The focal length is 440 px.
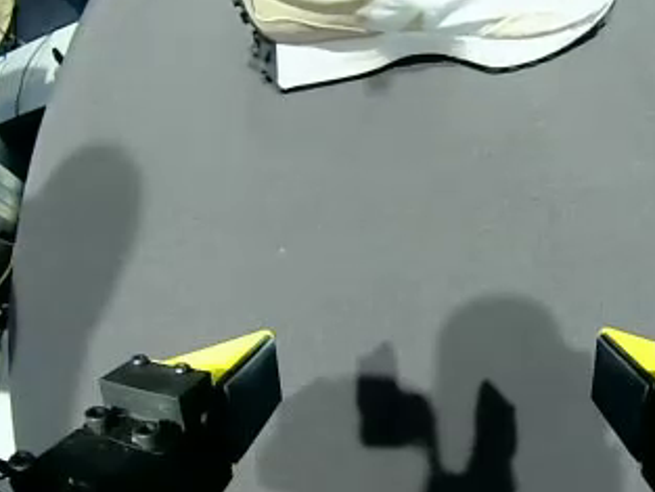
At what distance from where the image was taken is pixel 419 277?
0.823 feet

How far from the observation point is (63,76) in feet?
1.236

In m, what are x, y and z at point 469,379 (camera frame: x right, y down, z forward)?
(0.074, 0.076, 0.228)

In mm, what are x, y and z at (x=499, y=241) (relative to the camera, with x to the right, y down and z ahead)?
(100, -1, 247)

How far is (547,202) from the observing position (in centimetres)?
24.7

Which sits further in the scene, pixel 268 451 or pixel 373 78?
pixel 373 78

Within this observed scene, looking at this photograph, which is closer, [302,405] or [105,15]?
[302,405]

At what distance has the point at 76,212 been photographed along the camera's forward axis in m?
0.317

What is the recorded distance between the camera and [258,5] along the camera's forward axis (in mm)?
252

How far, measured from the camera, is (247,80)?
0.320 metres

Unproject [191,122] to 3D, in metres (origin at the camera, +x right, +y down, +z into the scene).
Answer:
(-0.107, -0.089, 0.319)

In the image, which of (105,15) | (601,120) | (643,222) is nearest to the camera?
(643,222)

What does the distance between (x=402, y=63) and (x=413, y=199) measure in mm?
109

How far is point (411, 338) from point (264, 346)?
0.146 m

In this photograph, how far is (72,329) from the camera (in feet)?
0.945

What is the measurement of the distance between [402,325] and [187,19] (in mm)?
324

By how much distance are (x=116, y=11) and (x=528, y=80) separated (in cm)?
41.8

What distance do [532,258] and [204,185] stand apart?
0.718 feet

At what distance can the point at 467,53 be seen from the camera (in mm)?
275

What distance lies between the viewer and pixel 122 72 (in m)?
0.356

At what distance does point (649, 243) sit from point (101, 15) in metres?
0.548

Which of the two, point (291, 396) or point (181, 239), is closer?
point (291, 396)

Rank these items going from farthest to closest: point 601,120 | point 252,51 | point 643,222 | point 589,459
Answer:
1. point 252,51
2. point 601,120
3. point 643,222
4. point 589,459
